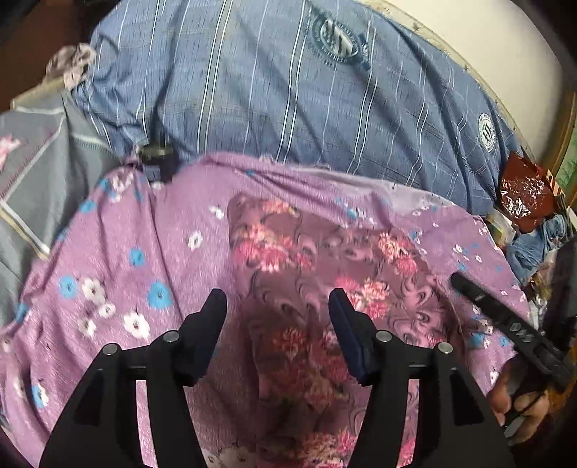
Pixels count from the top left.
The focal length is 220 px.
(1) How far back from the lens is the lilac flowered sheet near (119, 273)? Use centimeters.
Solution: The camera is 17.6 centimeters from the lilac flowered sheet near (119, 273).
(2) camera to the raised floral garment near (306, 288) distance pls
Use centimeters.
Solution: The camera is 17.2 centimeters from the raised floral garment near (306, 288).
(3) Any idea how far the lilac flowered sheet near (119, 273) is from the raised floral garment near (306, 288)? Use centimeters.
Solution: Roughly 17.8 centimeters in a straight line.
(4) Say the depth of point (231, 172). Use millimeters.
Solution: Roughly 328 millimeters.
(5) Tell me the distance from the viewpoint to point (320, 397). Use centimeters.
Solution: Roughly 11.2 centimeters from the viewpoint.
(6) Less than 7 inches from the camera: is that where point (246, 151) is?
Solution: nope
